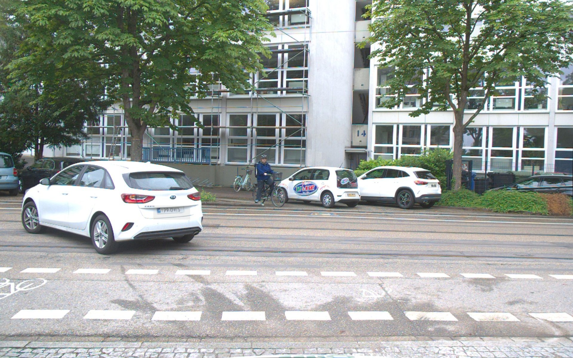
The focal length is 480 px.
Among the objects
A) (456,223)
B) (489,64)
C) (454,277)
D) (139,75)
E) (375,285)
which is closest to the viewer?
(375,285)

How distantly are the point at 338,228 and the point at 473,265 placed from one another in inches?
169

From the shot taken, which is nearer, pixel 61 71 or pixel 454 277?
pixel 454 277

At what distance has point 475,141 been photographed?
36.3 meters

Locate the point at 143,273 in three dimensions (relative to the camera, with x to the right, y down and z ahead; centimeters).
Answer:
(-212, 133, 689)

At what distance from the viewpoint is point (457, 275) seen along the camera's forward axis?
23.4 ft

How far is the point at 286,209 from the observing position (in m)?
16.6

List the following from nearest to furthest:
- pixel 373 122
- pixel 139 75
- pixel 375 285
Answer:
pixel 375 285 < pixel 139 75 < pixel 373 122

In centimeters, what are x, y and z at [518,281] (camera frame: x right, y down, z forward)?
(327, 144, 692)

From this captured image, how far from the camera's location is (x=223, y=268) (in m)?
7.33

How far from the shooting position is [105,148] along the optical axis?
32352mm

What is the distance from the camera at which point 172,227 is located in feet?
25.3

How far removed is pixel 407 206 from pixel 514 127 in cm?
1613

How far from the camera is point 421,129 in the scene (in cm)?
3123

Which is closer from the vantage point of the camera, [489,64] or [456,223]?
[456,223]

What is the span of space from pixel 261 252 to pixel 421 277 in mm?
2769

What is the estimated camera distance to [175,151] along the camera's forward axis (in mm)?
30062

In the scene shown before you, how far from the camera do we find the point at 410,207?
18543mm

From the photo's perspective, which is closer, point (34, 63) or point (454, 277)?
point (454, 277)

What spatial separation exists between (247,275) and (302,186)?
12084 mm

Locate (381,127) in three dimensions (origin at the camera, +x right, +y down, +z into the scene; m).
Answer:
(6.63, -3.37, 35.21)

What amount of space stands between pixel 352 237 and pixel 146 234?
463cm

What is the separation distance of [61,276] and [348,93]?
92.0 feet
